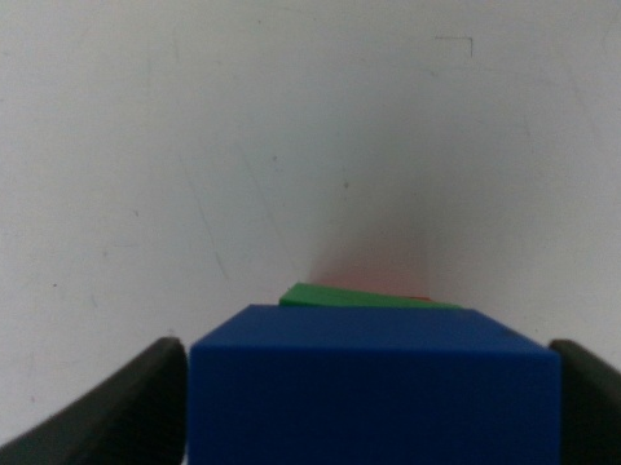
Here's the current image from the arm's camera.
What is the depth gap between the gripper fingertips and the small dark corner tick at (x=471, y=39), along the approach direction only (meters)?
roughly 0.153 meters
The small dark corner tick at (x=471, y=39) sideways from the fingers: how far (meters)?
right: 0.052 meters
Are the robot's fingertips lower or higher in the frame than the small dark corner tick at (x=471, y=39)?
lower
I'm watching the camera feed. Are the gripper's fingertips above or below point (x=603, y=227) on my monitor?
below
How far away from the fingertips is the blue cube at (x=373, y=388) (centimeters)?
roughly 1.7 centimeters
